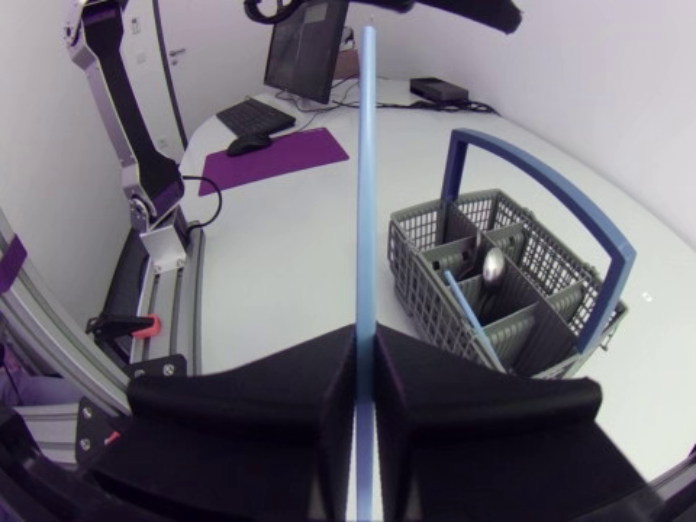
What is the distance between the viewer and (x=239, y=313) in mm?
414

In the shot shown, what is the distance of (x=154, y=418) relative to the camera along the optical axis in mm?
46

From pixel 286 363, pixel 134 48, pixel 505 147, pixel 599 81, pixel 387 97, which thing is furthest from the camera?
pixel 134 48

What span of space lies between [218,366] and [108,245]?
1.89 m

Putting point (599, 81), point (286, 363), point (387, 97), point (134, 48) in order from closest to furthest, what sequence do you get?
point (286, 363) < point (599, 81) < point (387, 97) < point (134, 48)

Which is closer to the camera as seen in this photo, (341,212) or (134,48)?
(341,212)

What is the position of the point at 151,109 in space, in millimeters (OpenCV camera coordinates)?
(-1735, -1278, 2275)

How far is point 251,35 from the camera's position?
2.07m

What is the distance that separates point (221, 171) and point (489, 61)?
2.946 feet

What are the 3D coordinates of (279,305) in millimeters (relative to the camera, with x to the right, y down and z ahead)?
(-90, 58, 422)

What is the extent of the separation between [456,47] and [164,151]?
2609mm

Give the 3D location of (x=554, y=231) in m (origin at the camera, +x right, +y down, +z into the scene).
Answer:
(0.349, -0.047, 0.479)

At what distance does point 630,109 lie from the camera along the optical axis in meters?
0.47

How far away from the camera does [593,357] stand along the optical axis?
0.30 metres

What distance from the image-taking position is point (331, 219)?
552 millimetres

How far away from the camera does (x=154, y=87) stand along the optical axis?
85.20 inches

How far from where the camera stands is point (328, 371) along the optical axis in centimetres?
6.0

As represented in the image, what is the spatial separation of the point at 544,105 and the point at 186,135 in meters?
2.79

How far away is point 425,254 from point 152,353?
324 mm

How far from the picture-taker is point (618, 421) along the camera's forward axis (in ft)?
0.77

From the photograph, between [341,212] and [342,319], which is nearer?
[342,319]

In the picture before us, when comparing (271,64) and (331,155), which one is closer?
(331,155)
